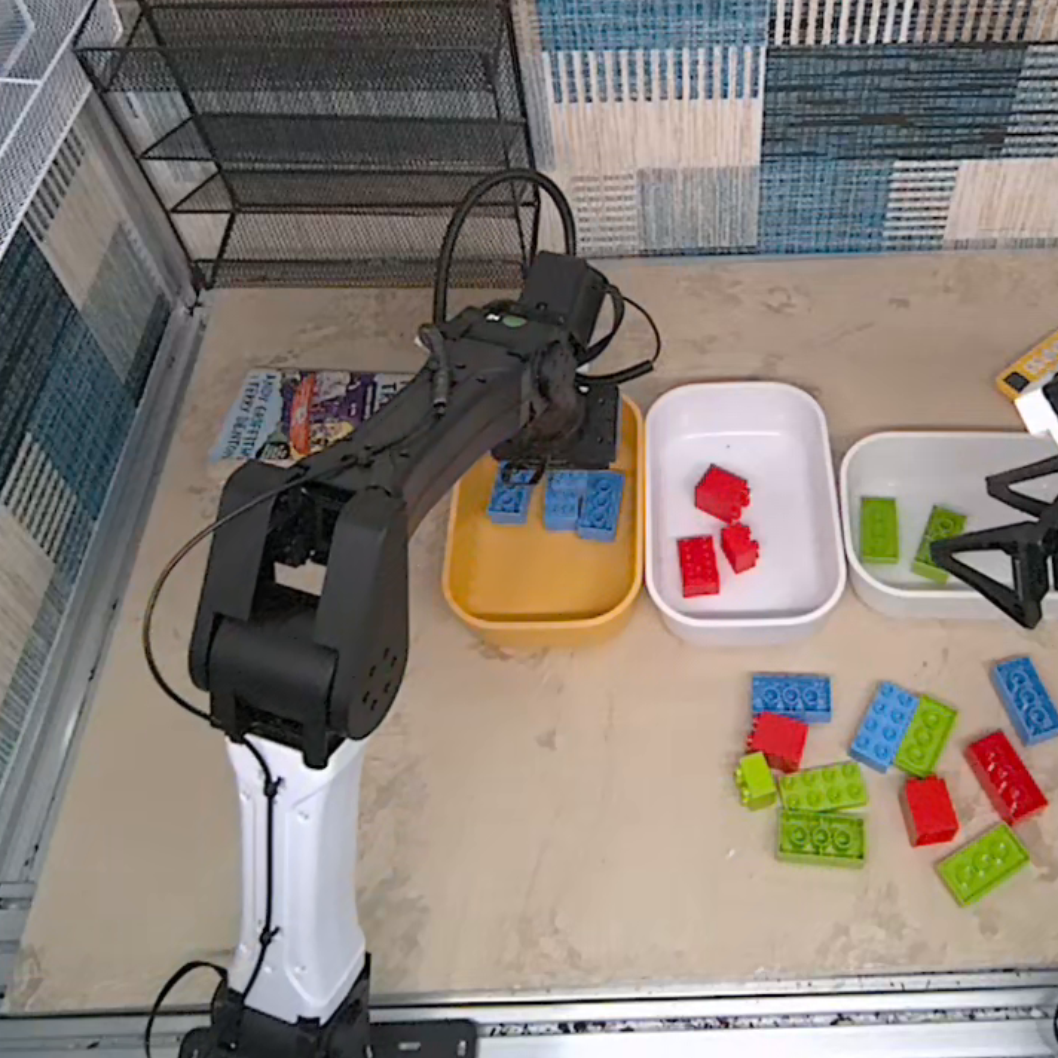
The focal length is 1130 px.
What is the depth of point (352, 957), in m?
0.657
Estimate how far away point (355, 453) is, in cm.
59.5
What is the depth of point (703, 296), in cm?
121.3
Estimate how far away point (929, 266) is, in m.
1.245
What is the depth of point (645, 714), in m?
0.911
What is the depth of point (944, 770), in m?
0.877
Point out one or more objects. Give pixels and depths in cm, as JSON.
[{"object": "green lego plate", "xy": [987, 862], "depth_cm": 83.0}, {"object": "red lego brick flat", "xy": [700, 557], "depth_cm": 97.9}]
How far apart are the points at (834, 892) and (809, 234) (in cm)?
69.4
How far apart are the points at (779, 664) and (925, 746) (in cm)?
13.2
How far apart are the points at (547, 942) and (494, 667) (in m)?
0.217
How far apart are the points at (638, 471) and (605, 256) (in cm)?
35.9
